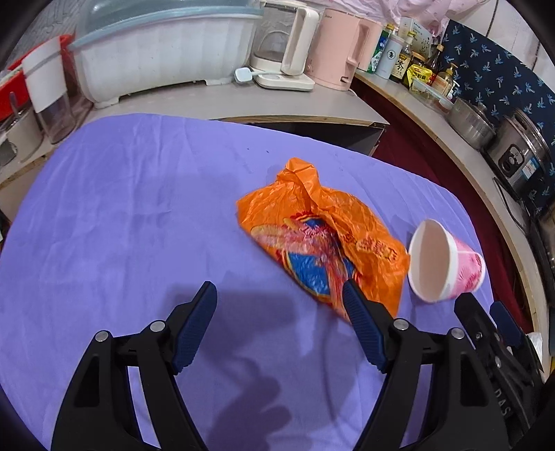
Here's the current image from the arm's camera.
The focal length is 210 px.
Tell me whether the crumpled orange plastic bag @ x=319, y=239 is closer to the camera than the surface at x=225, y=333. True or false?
false
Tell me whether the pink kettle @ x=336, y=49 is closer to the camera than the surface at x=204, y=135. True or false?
false
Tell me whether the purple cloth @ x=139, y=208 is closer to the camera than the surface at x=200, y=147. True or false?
true
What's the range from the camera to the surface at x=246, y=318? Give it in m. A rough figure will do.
approximately 0.13 m
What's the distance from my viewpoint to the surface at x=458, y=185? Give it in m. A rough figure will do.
approximately 0.36 m
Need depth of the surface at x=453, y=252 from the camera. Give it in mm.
approximately 133 mm
